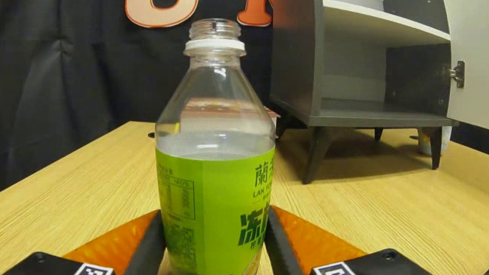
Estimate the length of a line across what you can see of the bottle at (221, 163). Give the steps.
True size: about 5.4 cm
Edge pixels: (157, 163), (273, 163)
Size in pixels = 273 - 157 = 116 px
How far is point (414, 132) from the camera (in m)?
0.644
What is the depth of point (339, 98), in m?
0.580
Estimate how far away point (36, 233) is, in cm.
17.2
